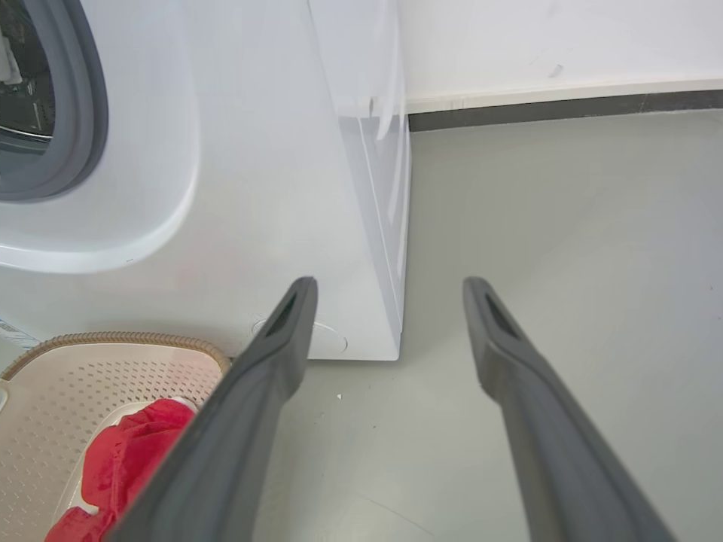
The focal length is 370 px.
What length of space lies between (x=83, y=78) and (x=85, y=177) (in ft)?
0.323

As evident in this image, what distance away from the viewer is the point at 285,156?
0.246 meters

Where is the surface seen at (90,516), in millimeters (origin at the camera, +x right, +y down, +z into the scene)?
(-286, 260, 394)

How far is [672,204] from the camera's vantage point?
1.912ft

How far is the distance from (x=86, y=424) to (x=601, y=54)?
1.060 metres

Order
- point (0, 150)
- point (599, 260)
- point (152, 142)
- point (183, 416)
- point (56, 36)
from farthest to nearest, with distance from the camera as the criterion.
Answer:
point (599, 260)
point (183, 416)
point (0, 150)
point (152, 142)
point (56, 36)

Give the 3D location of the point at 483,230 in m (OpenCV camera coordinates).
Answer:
(0.212, -0.071, 0.633)

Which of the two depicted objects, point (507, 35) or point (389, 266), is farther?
point (507, 35)

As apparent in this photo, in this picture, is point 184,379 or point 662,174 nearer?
point 184,379

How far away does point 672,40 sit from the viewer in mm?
635

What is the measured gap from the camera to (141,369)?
47.4 cm

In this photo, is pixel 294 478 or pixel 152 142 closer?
pixel 152 142

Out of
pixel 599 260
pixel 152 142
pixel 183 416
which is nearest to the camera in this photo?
pixel 152 142

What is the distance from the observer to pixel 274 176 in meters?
0.260

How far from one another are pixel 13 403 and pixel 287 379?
20.93 inches

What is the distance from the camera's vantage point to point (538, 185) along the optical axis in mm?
675

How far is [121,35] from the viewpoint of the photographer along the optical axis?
0.704 ft

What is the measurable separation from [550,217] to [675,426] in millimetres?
358

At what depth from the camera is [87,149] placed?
28.4cm

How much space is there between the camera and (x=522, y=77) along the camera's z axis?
735mm

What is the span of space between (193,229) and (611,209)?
0.639 m

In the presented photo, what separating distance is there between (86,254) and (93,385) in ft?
0.696

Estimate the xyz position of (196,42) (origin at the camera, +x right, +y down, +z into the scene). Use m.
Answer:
(-0.086, -0.119, 0.194)
